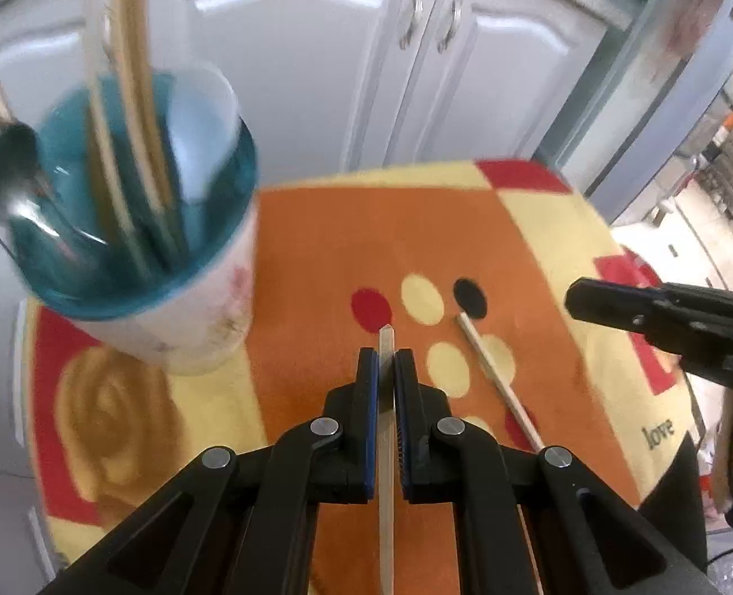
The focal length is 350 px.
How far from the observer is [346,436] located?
0.081 metres

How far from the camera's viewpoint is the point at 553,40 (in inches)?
18.72

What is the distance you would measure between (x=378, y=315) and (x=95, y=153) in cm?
20.7

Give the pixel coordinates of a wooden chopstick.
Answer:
[386,472]

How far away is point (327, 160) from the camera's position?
2.109 ft

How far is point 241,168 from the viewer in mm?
134

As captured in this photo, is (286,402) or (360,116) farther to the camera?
(360,116)

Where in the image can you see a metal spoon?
(7,179)

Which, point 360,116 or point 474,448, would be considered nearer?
point 474,448

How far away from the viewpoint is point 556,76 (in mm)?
570

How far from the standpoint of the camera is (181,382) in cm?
19.6

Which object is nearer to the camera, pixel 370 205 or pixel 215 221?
pixel 215 221

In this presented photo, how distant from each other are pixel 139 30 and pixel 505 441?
32.4 cm

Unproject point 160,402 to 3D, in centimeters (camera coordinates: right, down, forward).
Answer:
(-13.1, 6.8, 18.6)

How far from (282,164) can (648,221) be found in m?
1.873

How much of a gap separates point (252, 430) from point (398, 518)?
0.103 metres

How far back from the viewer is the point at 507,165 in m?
0.366

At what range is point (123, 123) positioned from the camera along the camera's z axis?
0.130 metres

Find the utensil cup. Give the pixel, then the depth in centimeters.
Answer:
(173, 297), 10.8 centimeters

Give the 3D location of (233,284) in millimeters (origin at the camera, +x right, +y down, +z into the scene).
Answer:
(-57, -5, 141)
